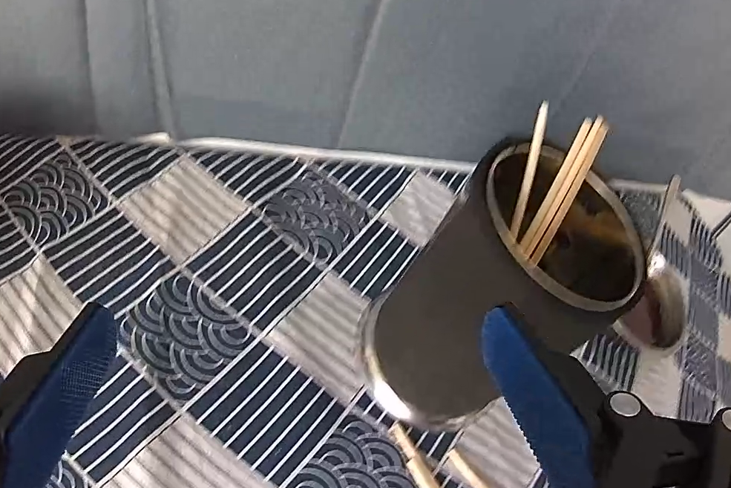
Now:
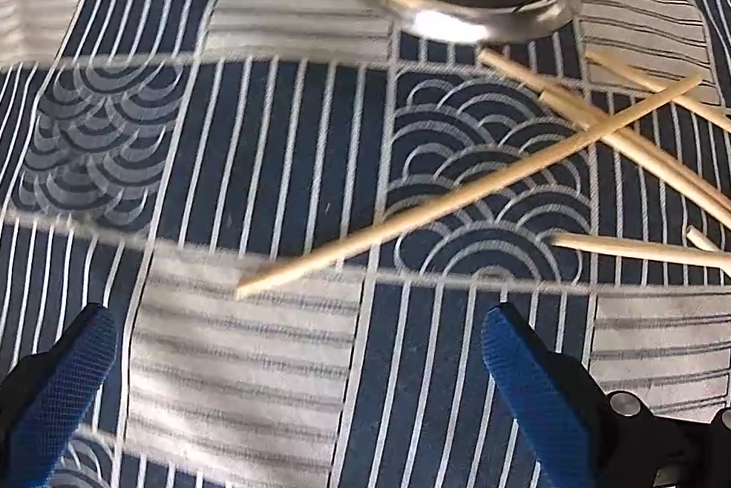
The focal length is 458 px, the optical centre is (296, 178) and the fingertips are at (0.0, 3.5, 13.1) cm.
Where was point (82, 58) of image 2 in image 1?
[198, 279]
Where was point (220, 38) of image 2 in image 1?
[278, 335]
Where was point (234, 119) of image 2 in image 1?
[259, 383]
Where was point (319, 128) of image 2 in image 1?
[295, 416]
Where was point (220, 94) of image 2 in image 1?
[260, 365]
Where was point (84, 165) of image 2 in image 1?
[168, 345]
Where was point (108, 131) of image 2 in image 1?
[192, 338]
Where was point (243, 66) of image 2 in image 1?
[280, 360]
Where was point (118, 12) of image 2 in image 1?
[234, 268]
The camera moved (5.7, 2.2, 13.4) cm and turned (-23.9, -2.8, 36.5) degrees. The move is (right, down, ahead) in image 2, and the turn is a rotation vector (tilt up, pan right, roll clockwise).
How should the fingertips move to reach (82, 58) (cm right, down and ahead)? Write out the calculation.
In image 1: (198, 279)
Lens distortion: too large to triangulate
Estimated depth ≈ 18.3 cm
Right of the camera ≈ -9.5 cm
Down from the camera ≈ -5.4 cm
From the fingertips = (right, down, depth) - fingertips = (-9.5, -5.4, 18.3) - (0.0, 3.5, 13.1) = (-9.5, -8.9, 5.2) cm
If I closed now, would that point be between the fingertips? no
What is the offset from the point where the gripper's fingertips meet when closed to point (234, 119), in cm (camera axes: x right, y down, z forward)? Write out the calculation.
In image 1: (259, 383)
Lens distortion: too large to triangulate
Estimated depth ≈ 16.0 cm
Right of the camera = (x - centre x) * depth / focal length = (234 - 296) * 16.0 / 458 = -2.2 cm
Down from the camera = (y - centre y) * depth / focal length = (119 - 178) * 16.0 / 458 = -2.1 cm
From the fingertips = (right, down, depth) - fingertips = (-2.2, -2.1, 16.0) - (0.0, 3.5, 13.1) = (-2.2, -5.6, 2.9) cm
If I closed now, would that point be between the fingertips? no
